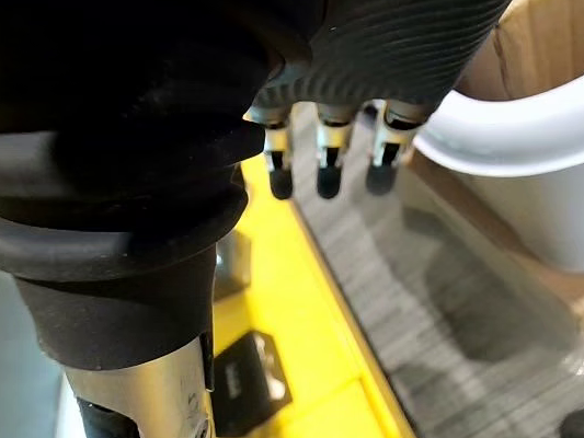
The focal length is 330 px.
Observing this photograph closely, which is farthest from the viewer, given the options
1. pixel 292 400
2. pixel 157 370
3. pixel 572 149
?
pixel 292 400

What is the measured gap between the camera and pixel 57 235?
0.152 feet

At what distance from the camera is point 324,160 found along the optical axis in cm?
16.1

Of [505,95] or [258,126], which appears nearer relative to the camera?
[258,126]

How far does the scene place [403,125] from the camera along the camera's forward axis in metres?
0.125

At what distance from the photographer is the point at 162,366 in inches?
2.35

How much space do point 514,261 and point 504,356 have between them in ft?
0.652

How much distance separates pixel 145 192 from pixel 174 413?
48 millimetres

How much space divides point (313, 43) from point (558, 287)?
1.436 feet

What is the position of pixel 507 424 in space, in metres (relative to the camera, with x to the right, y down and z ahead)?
(0.318, 0.303, 0.476)

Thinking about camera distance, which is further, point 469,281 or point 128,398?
point 469,281

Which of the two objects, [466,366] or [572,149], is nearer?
[572,149]

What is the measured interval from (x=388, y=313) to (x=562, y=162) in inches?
21.77

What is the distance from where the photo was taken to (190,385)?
0.067 m

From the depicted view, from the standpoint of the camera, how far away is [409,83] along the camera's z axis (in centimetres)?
9.6

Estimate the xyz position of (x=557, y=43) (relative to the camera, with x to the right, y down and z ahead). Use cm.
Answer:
(12.6, -8.3, 15.9)

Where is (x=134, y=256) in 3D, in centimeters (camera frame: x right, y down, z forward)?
(-2.2, 0.5, 4.6)

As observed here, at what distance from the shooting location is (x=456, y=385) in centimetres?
53.5

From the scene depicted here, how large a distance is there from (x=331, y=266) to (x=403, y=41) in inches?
28.29

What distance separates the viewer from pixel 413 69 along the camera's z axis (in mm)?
89

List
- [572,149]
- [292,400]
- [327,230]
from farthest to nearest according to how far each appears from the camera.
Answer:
[327,230]
[292,400]
[572,149]

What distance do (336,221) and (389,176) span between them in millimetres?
675

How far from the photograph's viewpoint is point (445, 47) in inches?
3.22
